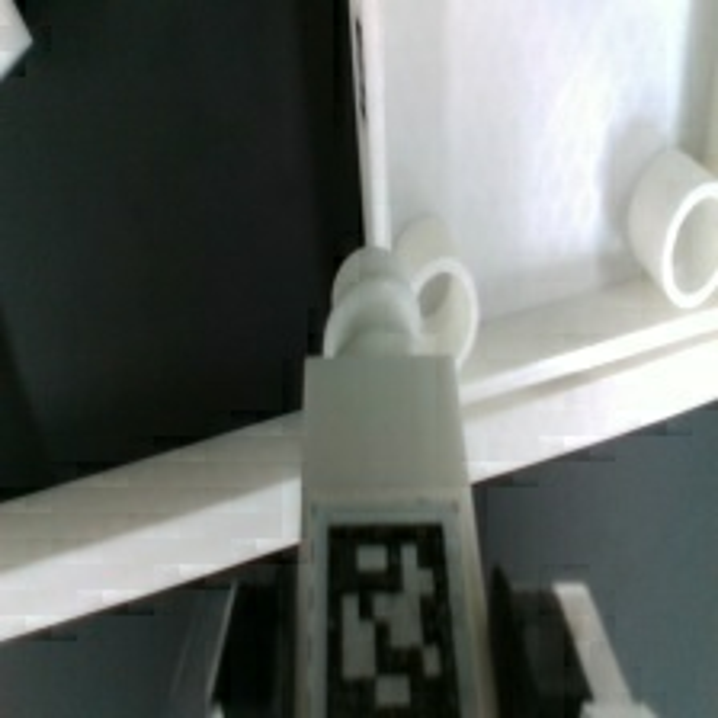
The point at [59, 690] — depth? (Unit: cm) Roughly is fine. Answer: 27 cm
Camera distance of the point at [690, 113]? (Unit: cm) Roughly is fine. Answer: 23 cm
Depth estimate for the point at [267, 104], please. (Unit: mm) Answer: 202 mm
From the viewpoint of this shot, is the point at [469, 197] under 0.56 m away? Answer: yes
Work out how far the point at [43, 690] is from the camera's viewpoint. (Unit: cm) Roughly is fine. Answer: 27 cm
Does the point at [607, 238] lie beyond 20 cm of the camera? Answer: yes
